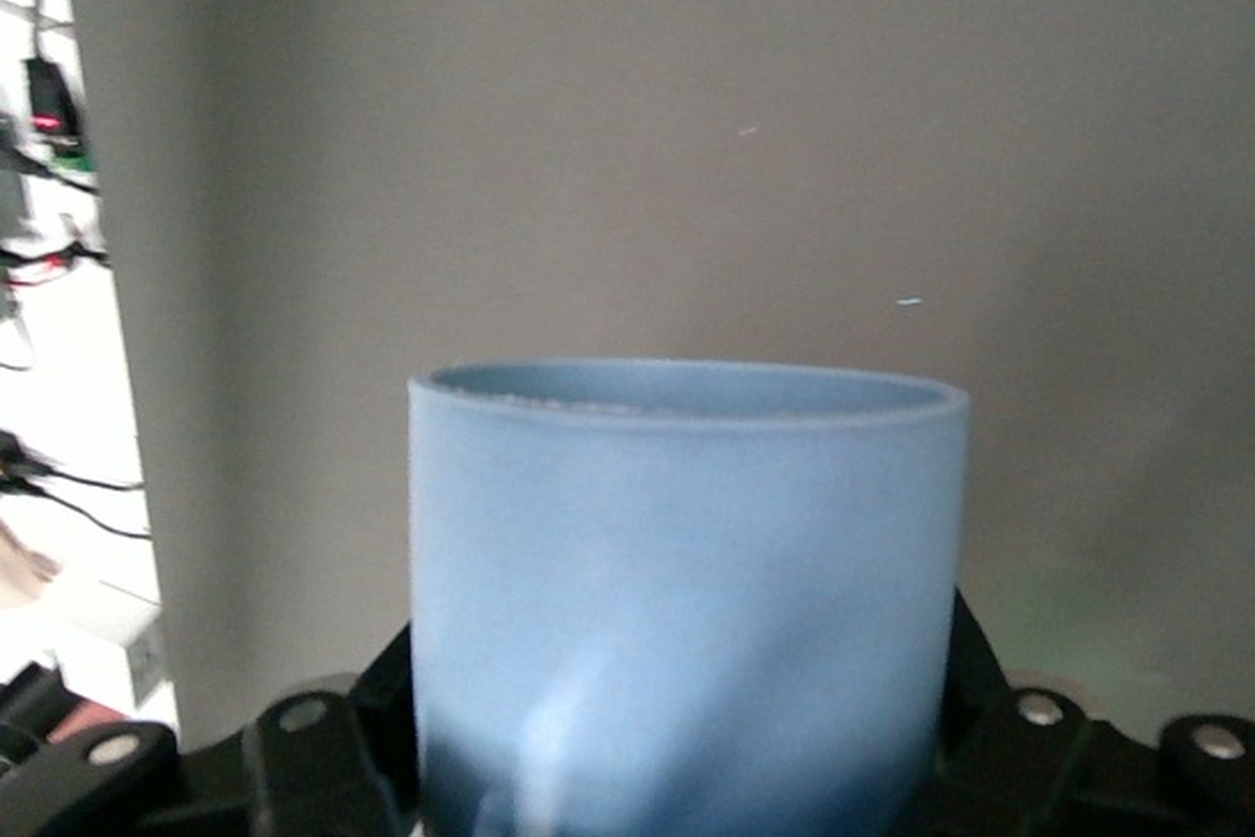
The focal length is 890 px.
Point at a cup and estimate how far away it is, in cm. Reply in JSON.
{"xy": [684, 601], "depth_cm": 9.1}
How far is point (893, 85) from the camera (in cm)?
53.2
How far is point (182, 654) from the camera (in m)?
1.15
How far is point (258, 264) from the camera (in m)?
0.73
